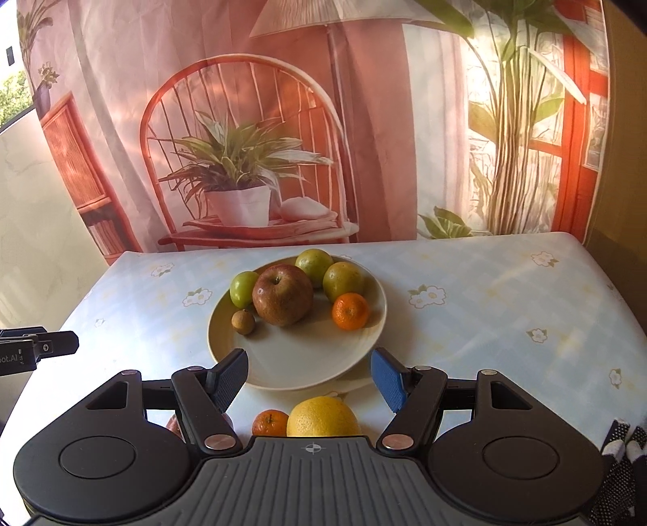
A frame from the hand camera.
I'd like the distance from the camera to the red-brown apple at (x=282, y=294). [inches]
Roughly 11.7 inches from the viewpoint.
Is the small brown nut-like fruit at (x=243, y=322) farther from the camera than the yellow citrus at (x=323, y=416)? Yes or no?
yes
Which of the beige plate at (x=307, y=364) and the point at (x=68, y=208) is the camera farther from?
Farther: the point at (x=68, y=208)
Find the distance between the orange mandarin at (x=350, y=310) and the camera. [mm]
Maybe 294 millimetres.
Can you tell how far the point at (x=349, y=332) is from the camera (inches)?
Maybe 12.2 inches.
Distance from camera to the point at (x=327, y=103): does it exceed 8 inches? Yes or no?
yes
